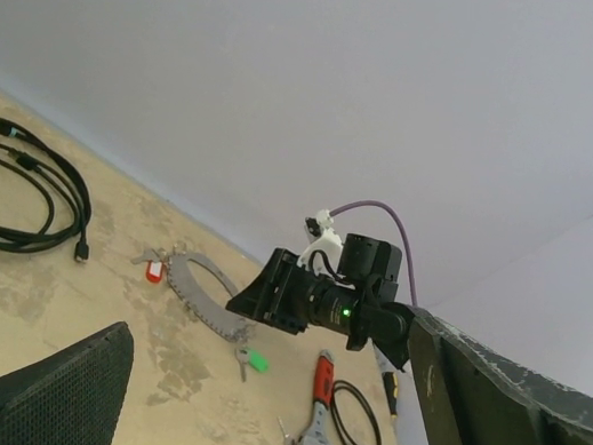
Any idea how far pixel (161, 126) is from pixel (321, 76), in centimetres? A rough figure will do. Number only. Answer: 25
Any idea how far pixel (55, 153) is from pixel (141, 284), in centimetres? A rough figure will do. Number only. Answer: 20
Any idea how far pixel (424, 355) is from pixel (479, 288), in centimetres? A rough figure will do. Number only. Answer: 100
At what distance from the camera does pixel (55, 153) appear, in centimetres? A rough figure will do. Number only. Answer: 64
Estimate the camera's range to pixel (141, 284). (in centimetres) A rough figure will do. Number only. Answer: 64
